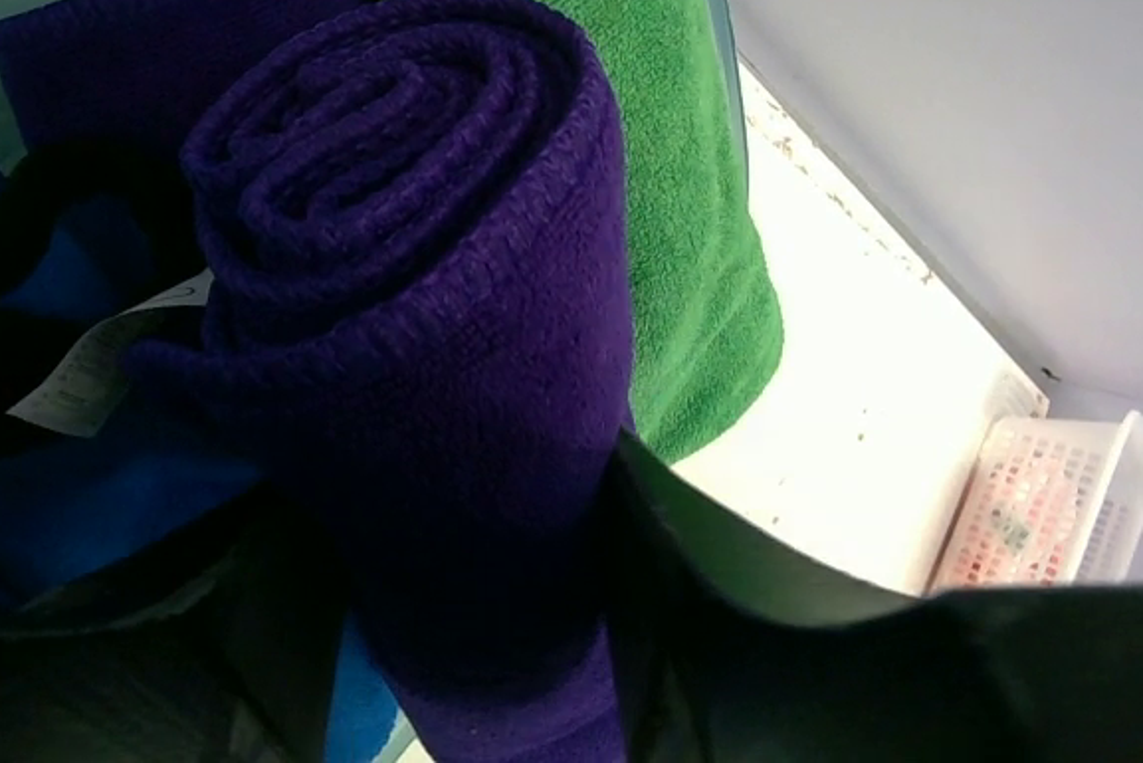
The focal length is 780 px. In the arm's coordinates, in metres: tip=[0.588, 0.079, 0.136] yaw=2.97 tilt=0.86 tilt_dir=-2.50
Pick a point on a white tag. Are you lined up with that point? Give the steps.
White tag: at (70, 405)
Where the gripper would land if lowered vertically: (254, 297)
Gap right in the picture ≈ -0.066 m
Gap up in the picture ≈ 0.017 m (measured parallel to the ground, though from here the point appears below the landing spot)
Picture right, in the arm's axes = (cos(yaw), sin(yaw)) = (cos(2.97), sin(2.97)) = (-0.985, 0.171)
Picture up, in the arm's axes = (-sin(yaw), cos(yaw)) = (-0.171, -0.985)
Move = gap right · picture right + gap up · picture up = -0.066 · (-0.985, 0.171) + 0.017 · (-0.171, -0.985) = (0.062, -0.028) m
Goal = tip + move = (0.588, 0.079) + (0.062, -0.028) = (0.650, 0.051) m
Distance to move = √(0.062² + (-0.028)²) = 0.068 m
Lined up (within 0.02 m)? 0.068 ≥ 0.02, so no
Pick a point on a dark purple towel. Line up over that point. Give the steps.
Dark purple towel: at (415, 351)
Where the gripper would land if lowered vertically: (254, 297)
Gap right in the picture ≈ -0.045 m (measured parallel to the ground, though from here the point appears right of the landing spot)
Gap up in the picture ≈ 0.037 m (measured parallel to the ground, though from here the point appears below the landing spot)
Picture right, in the arm's axes = (cos(yaw), sin(yaw)) = (cos(2.97), sin(2.97)) = (-0.985, 0.171)
Picture up, in the arm's axes = (-sin(yaw), cos(yaw)) = (-0.171, -0.985)
Move = gap right · picture right + gap up · picture up = -0.045 · (-0.985, 0.171) + 0.037 · (-0.171, -0.985) = (0.038, -0.044) m
Goal = tip + move = (0.588, 0.079) + (0.038, -0.044) = (0.626, 0.035) m
Distance to move = √(0.038² + (-0.044)²) = 0.058 m
Already lined up (within 0.02 m)? 0.058 ≥ 0.02, so no
